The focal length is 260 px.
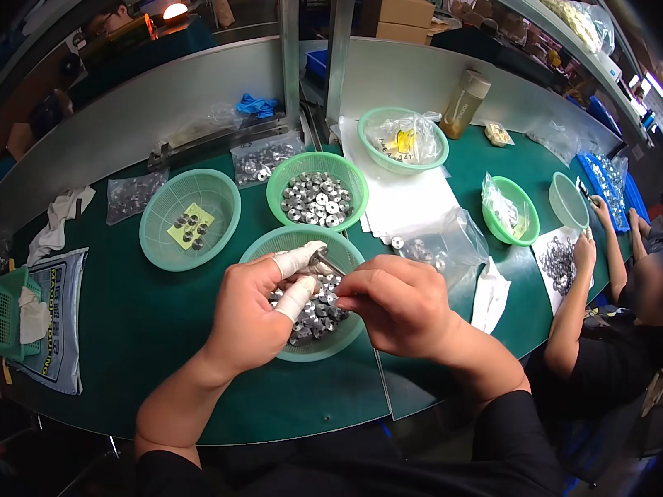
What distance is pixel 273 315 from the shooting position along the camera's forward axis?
19.8 cm

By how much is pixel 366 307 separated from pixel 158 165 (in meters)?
0.511

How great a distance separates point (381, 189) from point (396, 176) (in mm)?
53

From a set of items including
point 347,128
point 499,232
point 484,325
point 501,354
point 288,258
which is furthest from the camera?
point 347,128

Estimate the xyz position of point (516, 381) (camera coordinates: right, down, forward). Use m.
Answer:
(0.267, 0.187, 0.253)

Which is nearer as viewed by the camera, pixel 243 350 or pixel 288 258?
pixel 243 350

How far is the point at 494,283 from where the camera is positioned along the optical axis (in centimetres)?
40.7

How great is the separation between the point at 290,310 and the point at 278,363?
0.179m

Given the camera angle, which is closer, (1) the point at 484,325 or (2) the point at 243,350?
(2) the point at 243,350

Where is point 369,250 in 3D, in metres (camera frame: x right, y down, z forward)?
(0.063, 0.003, 0.425)

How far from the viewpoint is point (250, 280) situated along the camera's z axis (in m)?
0.192

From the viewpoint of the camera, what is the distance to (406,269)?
0.644ft

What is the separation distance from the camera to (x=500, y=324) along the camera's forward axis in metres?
0.389

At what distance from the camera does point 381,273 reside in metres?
0.191

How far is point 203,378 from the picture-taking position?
18.7 centimetres

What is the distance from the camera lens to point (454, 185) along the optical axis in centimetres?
50.6

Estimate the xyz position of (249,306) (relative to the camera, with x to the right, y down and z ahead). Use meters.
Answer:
(-0.064, 0.045, 0.189)

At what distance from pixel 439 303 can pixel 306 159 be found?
376mm

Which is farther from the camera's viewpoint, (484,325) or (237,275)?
(484,325)

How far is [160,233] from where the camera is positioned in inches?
15.42

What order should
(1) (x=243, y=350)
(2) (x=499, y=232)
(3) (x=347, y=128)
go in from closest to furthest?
(1) (x=243, y=350), (2) (x=499, y=232), (3) (x=347, y=128)

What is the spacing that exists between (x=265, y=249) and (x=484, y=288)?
15.43 inches

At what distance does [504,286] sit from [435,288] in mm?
351
